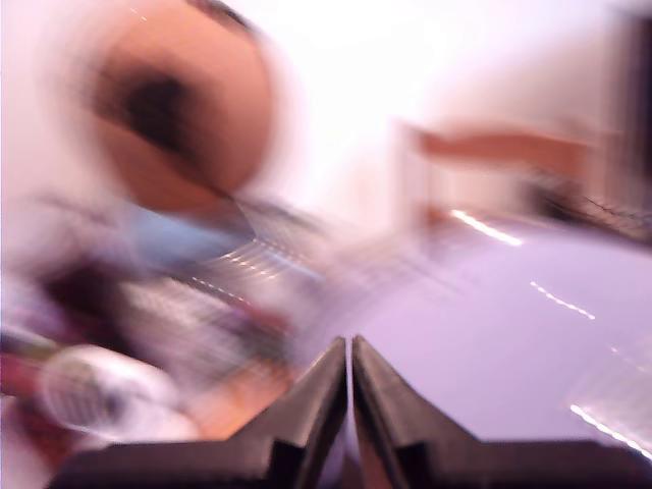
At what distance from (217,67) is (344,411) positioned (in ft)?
1.23

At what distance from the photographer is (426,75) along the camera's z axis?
2.902 feet

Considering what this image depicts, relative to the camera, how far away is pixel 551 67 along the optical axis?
108.5cm

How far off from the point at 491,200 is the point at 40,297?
91.9cm

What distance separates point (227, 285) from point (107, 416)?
0.17 meters

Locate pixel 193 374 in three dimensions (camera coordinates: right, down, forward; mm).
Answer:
(-150, 145, 509)

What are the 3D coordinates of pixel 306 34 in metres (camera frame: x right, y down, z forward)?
(-0.037, -0.332, 0.735)

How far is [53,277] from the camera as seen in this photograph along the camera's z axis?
20.14 inches

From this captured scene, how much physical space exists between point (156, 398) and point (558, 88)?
110.7cm

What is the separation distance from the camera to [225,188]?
0.50 m

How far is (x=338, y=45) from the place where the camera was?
0.77 metres

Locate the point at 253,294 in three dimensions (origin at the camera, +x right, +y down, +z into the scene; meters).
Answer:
(-0.088, 0.060, 0.532)

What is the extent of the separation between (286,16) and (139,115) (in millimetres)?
386

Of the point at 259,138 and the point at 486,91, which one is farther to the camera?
the point at 486,91

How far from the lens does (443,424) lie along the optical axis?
8.4 cm

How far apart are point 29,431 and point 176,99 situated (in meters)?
0.34

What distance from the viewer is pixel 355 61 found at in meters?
0.79

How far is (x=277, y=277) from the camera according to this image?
54.9 centimetres

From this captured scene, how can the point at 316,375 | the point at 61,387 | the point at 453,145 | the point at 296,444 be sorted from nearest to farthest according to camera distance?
the point at 296,444, the point at 316,375, the point at 61,387, the point at 453,145

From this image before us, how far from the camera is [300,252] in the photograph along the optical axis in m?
0.57

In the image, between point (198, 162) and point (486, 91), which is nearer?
point (198, 162)

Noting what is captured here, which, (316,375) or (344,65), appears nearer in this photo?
(316,375)

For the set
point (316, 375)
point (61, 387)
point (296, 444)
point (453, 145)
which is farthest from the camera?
point (453, 145)
